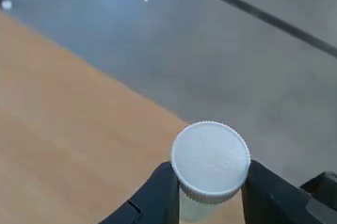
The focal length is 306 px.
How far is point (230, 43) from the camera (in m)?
1.477
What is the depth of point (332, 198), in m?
0.169
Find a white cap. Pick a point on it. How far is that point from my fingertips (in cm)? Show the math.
Where the fingertips would meet: pixel (212, 173), depth ~ 10.9 cm
White cap: pixel (211, 159), depth ~ 9.7 cm
Ahead = object depth - fingertip depth = 9.7 - 10.9 = -1.2 cm
Right of the fingertips ~ -0.2 cm
Down from the fingertips ~ -0.6 cm
Straight-line distance = sqrt(ahead**2 + right**2 + down**2) = sqrt((-1.2)**2 + (-0.2)**2 + (-0.6)**2) = 1.4 cm
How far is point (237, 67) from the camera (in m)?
1.414
